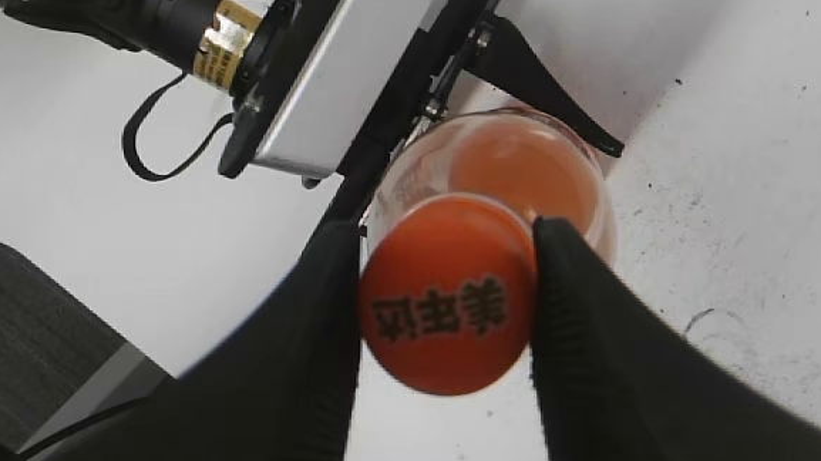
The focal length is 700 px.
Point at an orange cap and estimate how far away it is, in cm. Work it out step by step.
Location: (447, 282)
Edges: (447, 195), (447, 394)
Apparent span = 394 - 195 = 199 px
True span ≈ 3.1 cm
Depth = focal length × true span / apparent span = 700 × 3.1 / 199 = 10.9 cm
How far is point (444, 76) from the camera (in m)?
0.271
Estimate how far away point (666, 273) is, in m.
0.338
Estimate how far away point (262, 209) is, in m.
0.373
